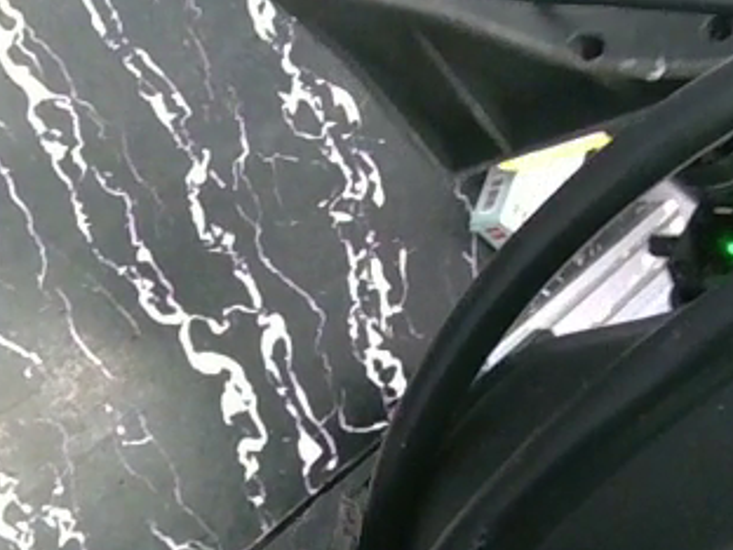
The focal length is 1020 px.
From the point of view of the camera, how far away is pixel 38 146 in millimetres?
519

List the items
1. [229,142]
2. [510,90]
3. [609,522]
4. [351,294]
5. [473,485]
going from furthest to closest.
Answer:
[351,294] > [229,142] > [510,90] > [473,485] > [609,522]

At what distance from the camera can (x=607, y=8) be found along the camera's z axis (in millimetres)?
273

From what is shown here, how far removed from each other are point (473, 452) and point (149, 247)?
0.466m

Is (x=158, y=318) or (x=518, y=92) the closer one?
(x=518, y=92)

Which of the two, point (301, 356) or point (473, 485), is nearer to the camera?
point (473, 485)

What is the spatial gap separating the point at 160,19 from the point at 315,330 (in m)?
0.196

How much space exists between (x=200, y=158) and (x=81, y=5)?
9.8cm

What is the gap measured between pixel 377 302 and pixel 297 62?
15.4 cm

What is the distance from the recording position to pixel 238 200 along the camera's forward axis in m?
0.593

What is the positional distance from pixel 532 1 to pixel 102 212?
12.67 inches

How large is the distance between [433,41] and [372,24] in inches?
0.65

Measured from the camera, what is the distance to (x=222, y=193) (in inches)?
23.03

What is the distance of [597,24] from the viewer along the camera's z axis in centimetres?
27.1

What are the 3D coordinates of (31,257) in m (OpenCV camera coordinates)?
(-0.165, -0.008, 0.513)

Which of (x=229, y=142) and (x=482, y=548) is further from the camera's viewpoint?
(x=229, y=142)

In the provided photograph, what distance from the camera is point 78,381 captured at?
52.4 cm

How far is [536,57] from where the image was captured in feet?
0.883

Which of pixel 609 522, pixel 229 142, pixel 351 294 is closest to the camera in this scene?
pixel 609 522

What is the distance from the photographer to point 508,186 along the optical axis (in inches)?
27.52

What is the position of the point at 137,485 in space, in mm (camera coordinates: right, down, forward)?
(-122, 113, 541)

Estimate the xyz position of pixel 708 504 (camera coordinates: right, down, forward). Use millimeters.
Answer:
(27, 18, 77)

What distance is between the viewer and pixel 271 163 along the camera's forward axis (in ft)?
1.997
